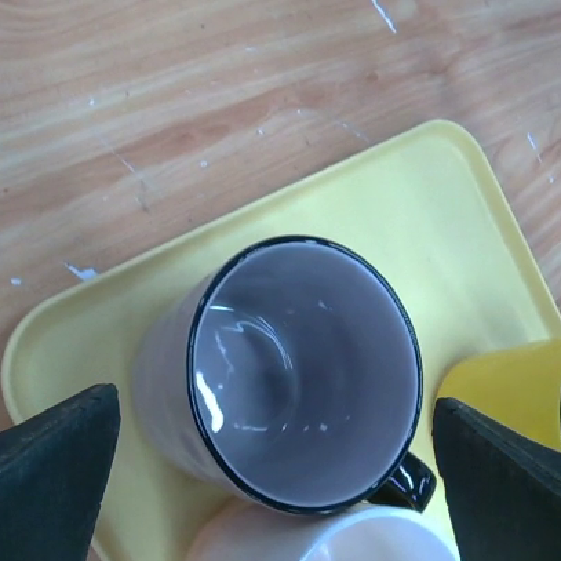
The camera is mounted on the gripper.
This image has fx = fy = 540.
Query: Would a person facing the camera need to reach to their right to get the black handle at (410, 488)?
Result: No
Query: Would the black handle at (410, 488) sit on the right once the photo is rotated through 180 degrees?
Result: No
